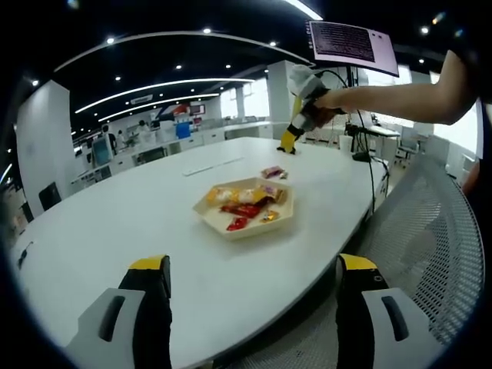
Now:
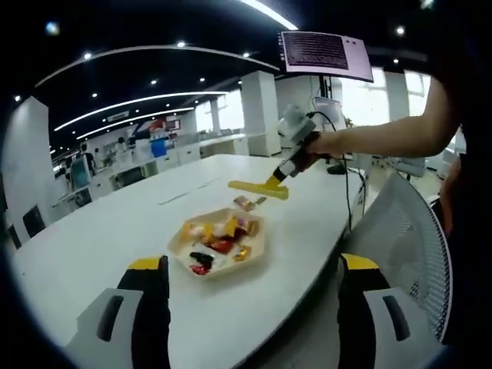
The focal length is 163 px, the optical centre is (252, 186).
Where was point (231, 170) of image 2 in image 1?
[258, 150]
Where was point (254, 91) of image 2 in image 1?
[280, 80]
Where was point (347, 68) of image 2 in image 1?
[373, 60]
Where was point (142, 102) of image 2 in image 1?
[166, 86]
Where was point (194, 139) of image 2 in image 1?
[219, 124]
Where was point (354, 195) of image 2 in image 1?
[378, 181]
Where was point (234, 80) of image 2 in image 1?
[260, 68]
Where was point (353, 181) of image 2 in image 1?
[377, 168]
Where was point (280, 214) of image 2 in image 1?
[306, 188]
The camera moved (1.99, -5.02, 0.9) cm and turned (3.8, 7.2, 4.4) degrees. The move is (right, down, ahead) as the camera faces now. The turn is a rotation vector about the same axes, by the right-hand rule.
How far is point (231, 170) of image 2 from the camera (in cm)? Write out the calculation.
Same point in image 1: (258, 150)
Lens distortion: small
With the camera's turn undone = (258, 150) rotated by (-3.8, -7.2, -4.4) degrees = (235, 161)
Parallax in y = 161 - 170 = -9 px, too small to triangulate
Estimated depth ≈ 87.7 cm
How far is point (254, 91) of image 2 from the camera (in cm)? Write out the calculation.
Same point in image 1: (280, 80)
Lens distortion: too large to triangulate
Estimated depth ≈ 387.4 cm
